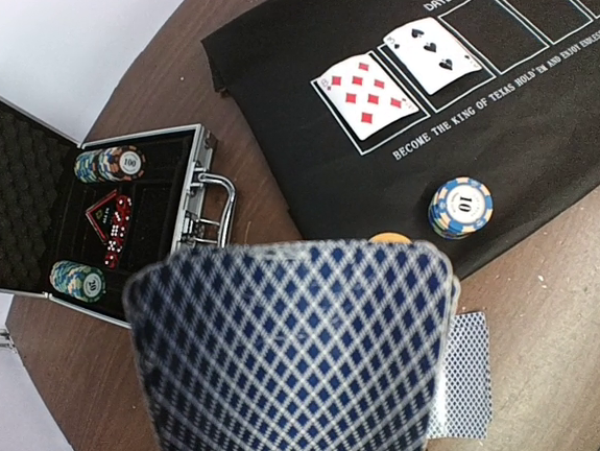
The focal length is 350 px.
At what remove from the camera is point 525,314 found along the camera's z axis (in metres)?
0.22

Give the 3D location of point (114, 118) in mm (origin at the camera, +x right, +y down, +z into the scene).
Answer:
(-263, -152, 435)

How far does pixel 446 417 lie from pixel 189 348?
242 mm

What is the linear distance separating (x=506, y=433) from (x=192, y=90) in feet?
1.52

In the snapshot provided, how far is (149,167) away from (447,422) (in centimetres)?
38.3

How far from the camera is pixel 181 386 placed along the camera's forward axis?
50 mm

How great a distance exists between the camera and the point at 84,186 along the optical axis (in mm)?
387

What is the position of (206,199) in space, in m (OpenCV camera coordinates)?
(-0.093, -0.025, 0.339)

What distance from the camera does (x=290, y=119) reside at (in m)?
0.31

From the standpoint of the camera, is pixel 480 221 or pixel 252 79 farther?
pixel 252 79

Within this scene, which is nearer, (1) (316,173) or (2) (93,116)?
(1) (316,173)

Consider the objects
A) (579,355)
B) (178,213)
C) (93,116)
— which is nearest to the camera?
(579,355)

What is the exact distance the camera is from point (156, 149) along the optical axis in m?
0.36

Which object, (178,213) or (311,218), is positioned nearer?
(311,218)

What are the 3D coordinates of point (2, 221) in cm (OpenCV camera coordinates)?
(-33.6, -0.5, 29.8)

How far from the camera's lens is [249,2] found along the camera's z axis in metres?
0.40

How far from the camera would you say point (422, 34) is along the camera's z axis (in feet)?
0.96

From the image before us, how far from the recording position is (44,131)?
1.112 feet

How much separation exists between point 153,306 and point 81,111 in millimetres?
518

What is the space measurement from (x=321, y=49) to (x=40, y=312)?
0.51 m

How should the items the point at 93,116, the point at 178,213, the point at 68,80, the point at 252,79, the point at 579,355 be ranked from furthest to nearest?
the point at 93,116 → the point at 68,80 → the point at 252,79 → the point at 178,213 → the point at 579,355

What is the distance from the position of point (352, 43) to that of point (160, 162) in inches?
9.50

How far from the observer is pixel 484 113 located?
25.9 centimetres
